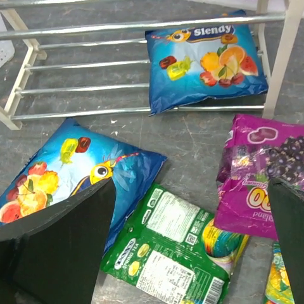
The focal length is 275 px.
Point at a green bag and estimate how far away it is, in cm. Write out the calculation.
Position in the image: (180, 243)
Edges: (124, 224), (229, 282)
Size in pixels = sqrt((229 - 124)^2 + (282 - 224)^2) = 120 px
Physical size: about 15.7 cm
Distance = focal length * physical size / size in pixels = 275 * 15.7 / 120 = 36.0 cm
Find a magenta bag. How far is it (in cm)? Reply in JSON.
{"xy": [272, 171], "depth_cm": 34.9}
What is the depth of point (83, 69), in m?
0.540
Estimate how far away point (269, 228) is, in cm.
33.6
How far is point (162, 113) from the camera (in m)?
0.477
